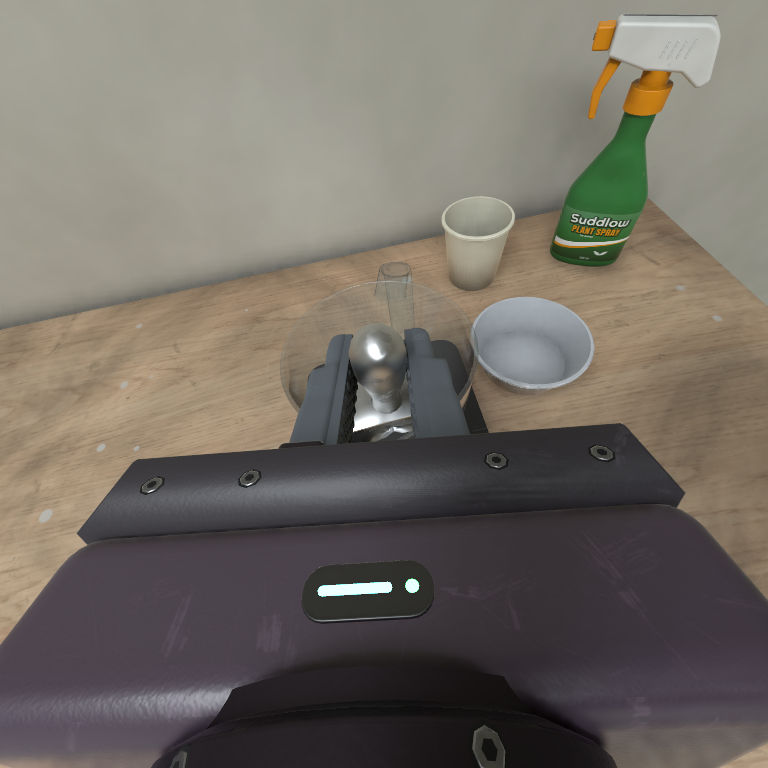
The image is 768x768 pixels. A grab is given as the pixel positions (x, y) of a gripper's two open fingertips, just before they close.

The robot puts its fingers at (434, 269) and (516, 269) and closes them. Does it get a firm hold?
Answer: No

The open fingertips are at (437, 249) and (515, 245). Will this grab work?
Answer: Yes

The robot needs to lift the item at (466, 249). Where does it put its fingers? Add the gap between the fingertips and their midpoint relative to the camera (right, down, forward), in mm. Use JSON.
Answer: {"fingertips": [[437, 239], [514, 240]], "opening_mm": 90, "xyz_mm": [110, -173, 422]}

